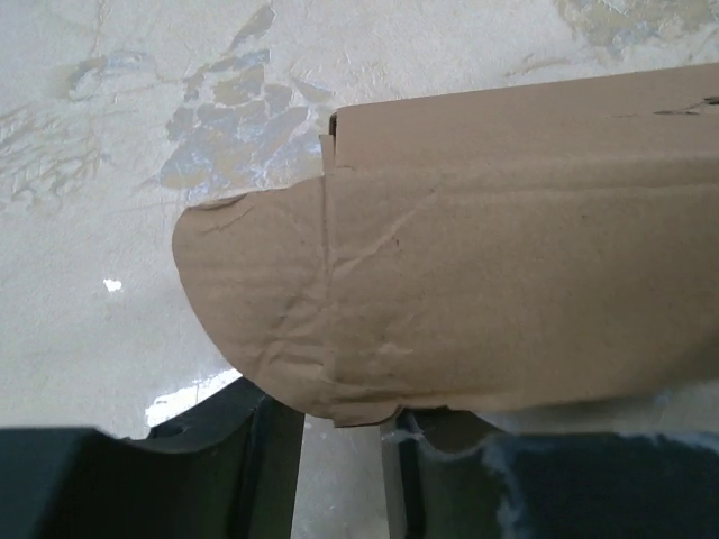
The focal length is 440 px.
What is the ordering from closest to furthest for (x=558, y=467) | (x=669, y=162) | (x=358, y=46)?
(x=558, y=467)
(x=669, y=162)
(x=358, y=46)

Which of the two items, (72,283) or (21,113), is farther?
(21,113)

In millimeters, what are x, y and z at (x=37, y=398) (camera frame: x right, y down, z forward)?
(-150, 57, 197)

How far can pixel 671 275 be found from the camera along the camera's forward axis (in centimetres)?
8.4

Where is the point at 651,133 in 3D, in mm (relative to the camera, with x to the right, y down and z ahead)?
(59, -29, 90)

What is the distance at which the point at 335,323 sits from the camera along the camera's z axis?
3.26 inches

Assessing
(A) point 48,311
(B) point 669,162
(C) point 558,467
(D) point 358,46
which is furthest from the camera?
(D) point 358,46

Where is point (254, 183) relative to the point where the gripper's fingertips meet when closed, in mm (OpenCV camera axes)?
(-47, -69, 67)

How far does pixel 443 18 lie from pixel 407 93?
0.050 m

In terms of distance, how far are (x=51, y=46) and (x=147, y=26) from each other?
0.182ft

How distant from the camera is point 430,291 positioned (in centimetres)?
8.2

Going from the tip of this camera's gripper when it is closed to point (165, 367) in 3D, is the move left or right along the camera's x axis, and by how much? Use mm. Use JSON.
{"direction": "left", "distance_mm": 83}

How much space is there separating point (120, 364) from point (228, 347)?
0.141 m

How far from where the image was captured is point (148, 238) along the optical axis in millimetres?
212

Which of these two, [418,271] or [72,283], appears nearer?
[418,271]

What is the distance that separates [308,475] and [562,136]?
160 mm

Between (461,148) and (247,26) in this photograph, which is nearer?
(461,148)

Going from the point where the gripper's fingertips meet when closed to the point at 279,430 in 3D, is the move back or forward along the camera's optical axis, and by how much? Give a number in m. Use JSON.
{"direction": "back", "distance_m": 0.058}

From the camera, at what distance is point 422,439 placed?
6.8 cm

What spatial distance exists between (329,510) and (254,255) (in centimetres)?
13.8

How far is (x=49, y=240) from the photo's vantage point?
21.5cm

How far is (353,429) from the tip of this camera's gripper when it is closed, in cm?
5.7

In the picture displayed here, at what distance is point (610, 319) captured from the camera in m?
0.085

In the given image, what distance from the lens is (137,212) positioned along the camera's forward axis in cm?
21.6

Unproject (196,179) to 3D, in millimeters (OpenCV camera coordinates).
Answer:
(-85, -47, 218)

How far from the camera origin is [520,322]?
84 millimetres

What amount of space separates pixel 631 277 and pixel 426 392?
0.046 metres
